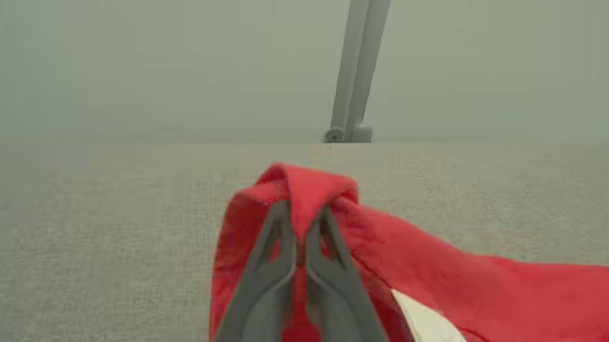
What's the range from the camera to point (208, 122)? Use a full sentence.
In camera coordinates, point (208, 122) has a depth of 663 mm.
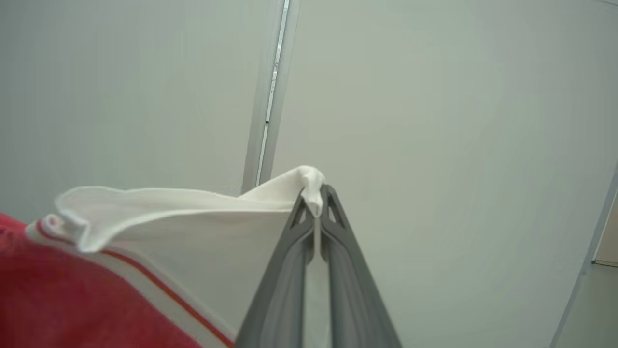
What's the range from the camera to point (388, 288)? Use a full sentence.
In camera coordinates, point (388, 288) has a depth of 692 mm.
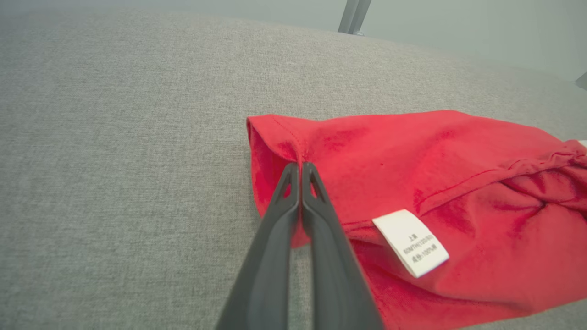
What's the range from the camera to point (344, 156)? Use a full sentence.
In camera coordinates, point (344, 156) has a depth of 136 mm.
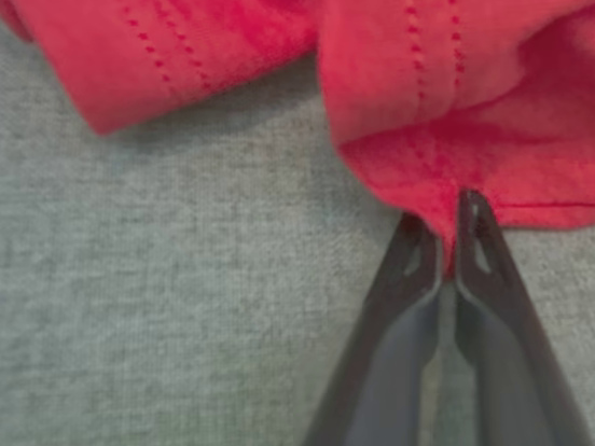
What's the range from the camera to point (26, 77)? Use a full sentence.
In camera coordinates, point (26, 77) has a depth of 102 mm.
